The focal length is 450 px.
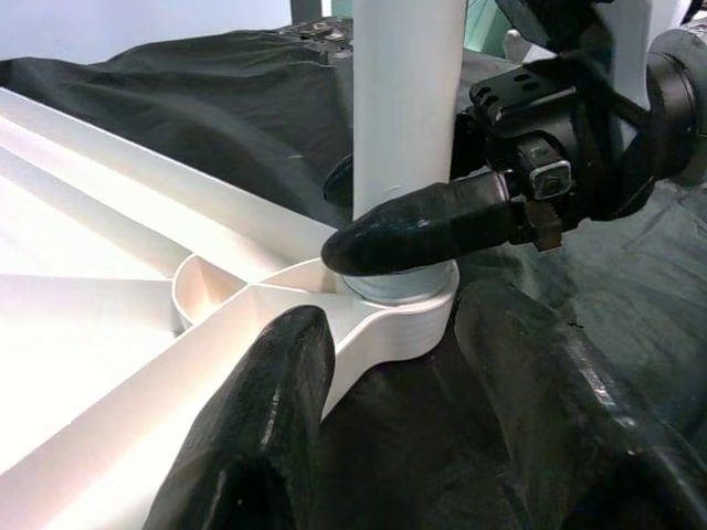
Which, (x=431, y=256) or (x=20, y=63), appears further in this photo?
(x=20, y=63)

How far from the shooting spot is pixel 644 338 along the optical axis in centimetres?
18.3

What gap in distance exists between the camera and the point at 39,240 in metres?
0.211

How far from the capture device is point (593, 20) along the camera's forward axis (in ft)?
0.390

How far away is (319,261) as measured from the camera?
0.524 ft

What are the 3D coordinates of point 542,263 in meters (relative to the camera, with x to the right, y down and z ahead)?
(0.092, -0.001, 0.220)

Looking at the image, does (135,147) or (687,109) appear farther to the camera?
(135,147)

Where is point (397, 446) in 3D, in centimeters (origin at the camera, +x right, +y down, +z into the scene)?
(1.3, 5.9, 14.5)

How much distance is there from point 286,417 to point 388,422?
0.313ft

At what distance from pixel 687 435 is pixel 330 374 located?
0.429ft

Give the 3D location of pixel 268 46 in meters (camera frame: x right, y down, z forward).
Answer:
(-0.097, -0.240, 0.488)

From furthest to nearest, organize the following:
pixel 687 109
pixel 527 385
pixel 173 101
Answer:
pixel 173 101 → pixel 687 109 → pixel 527 385

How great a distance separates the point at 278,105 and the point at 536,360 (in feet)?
1.108

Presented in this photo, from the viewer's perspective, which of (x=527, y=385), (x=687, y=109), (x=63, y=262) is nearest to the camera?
(x=527, y=385)

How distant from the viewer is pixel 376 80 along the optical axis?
0.128m

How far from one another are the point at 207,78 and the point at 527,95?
0.333 meters

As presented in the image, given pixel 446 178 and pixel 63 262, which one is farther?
pixel 63 262

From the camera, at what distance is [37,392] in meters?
0.145

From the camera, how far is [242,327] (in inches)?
6.15

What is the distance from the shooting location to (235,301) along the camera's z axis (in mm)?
160

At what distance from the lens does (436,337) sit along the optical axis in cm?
17.0

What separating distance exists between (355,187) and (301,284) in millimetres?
41

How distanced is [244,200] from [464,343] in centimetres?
13.4
